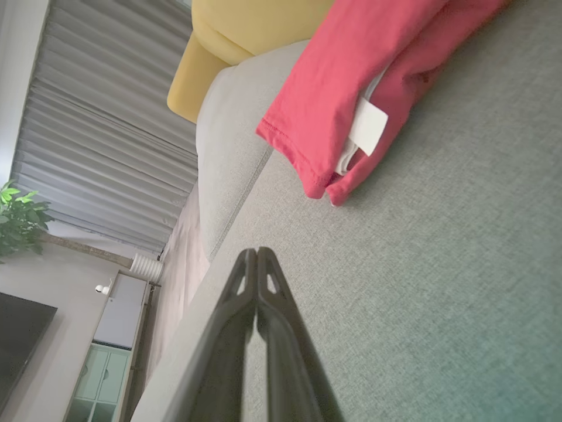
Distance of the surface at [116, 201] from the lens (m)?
3.703 metres.
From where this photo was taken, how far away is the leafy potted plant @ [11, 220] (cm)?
265.8 centimetres.
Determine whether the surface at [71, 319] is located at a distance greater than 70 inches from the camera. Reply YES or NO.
YES.
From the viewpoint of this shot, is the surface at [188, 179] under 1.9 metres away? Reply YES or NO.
NO.
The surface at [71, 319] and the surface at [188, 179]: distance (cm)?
212.1 centimetres.
